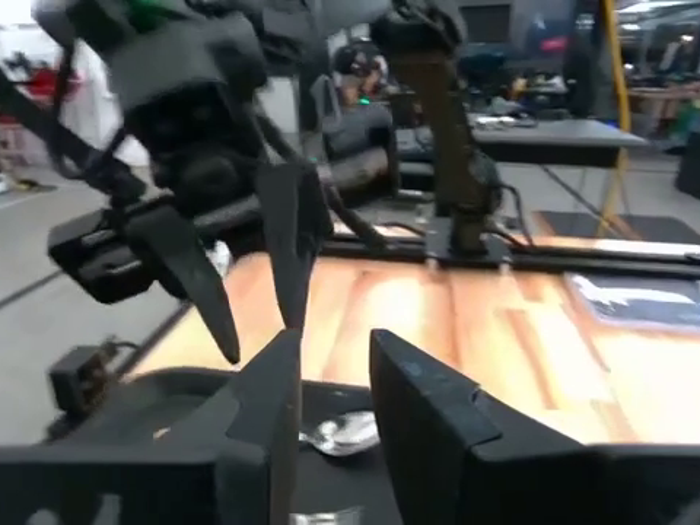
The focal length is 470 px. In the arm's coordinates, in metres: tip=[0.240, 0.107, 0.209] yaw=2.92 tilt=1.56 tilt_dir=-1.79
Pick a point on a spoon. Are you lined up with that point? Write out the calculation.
Spoon: at (346, 436)
Going straight down, the gripper lands: below the image
Gap right in the image ≈ 0.027 m
Gap up in the image ≈ 0.216 m
Image right, in the arm's axes = (cos(yaw), sin(yaw)) = (cos(2.92), sin(2.92)) = (-0.976, 0.220)
Image up, in the arm's axes = (-sin(yaw), cos(yaw)) = (-0.220, -0.976)
Move = gap right × image right + gap up × image up = 0.027 × (-0.976, 0.220) + 0.216 × (-0.220, -0.976) = (-0.074, -0.205) m
New position = tip + move = (0.240, 0.107) + (-0.074, -0.205) = (0.166, -0.098) m
Length of the move = √((-0.074)² + (-0.205)²) = 0.218 m
Lined up (within 0.02 m)? 0.218 ≥ 0.02, so no
